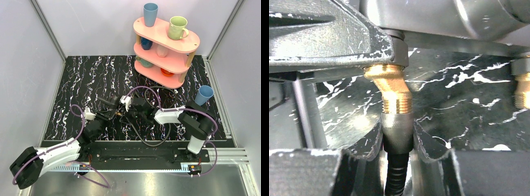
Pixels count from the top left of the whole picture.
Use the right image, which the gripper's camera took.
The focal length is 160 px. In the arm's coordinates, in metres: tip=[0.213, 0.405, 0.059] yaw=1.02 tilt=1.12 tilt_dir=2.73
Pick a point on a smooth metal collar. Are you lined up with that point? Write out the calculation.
Smooth metal collar: pixel (397, 124)
Where the gripper would land if it went straight down: (399, 120)
Gap right in the picture: about 0.014 m
Gap up in the picture: about -0.008 m
Picture right, in the arm's axes = (cos(yaw), sin(yaw)) = (cos(1.02), sin(1.02)) = (0.523, 0.852)
Picture up, in the arm's axes = (-sin(yaw), cos(yaw)) = (-0.852, 0.523)
Move = gap right * picture right + gap up * picture up = 0.014 * (0.523, 0.852) + (-0.008) * (-0.852, 0.523) = (0.014, 0.008) m
Target = tip + move = (0.213, 0.405) + (0.014, 0.008) = (0.227, 0.413) m
Length of the move = sqrt(0.014^2 + 0.008^2) = 0.016 m
Lined up (within 0.02 m)? 0.016 < 0.02, so yes
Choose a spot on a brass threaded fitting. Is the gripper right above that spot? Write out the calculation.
Brass threaded fitting: pixel (390, 92)
Where the gripper would land if it went straight down: (399, 120)
Gap right in the picture: about 0.012 m (as if seen from straight overhead; perspective puts the point's pixel left of the landing spot)
Gap up in the picture: about 0.011 m
Picture right, in the arm's axes = (cos(yaw), sin(yaw)) = (cos(1.02), sin(1.02)) = (0.523, 0.852)
Picture up, in the arm's axes = (-sin(yaw), cos(yaw)) = (-0.852, 0.523)
Move = gap right * picture right + gap up * picture up = 0.012 * (0.523, 0.852) + 0.011 * (-0.852, 0.523) = (-0.003, 0.016) m
Target = tip + move = (0.213, 0.405) + (-0.003, 0.016) = (0.210, 0.421) m
Length of the move = sqrt((-0.003)^2 + 0.016^2) = 0.016 m
Lined up (within 0.02 m)? 0.016 < 0.02, so yes
